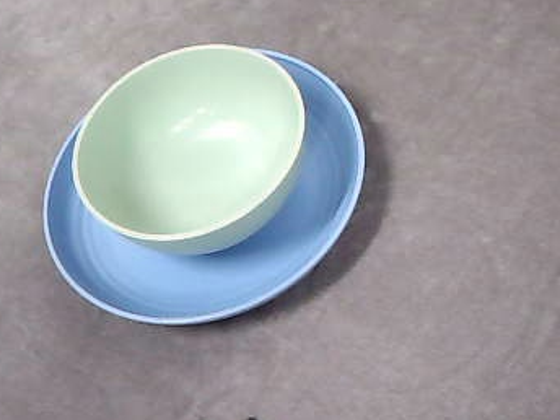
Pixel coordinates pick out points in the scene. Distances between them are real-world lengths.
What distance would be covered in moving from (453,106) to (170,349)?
22.2 centimetres

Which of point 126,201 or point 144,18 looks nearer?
point 126,201

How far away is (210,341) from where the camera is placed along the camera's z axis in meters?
0.40

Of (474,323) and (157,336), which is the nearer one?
(474,323)

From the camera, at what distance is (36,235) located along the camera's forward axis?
47.0 cm

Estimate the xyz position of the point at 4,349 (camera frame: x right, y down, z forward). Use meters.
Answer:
(-0.166, 0.084, 0.427)

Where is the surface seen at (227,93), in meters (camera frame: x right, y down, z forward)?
(-0.032, -0.071, 0.452)

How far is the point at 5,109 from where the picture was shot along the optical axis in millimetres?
539

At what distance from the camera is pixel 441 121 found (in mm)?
454

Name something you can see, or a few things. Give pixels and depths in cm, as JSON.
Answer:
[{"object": "blue plate", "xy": [326, 189], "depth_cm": 43.3}, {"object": "green bowl", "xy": [191, 147], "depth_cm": 46.3}]

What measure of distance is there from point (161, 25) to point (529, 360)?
35.2 centimetres

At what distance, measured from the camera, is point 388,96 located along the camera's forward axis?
472mm

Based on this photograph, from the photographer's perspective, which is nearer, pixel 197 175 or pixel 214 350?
pixel 214 350

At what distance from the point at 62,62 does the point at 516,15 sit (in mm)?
318

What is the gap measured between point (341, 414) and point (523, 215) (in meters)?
0.15

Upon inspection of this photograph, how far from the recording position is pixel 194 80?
45.1cm

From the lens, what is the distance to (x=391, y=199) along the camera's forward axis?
0.43 meters

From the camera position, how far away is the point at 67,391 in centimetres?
40.3
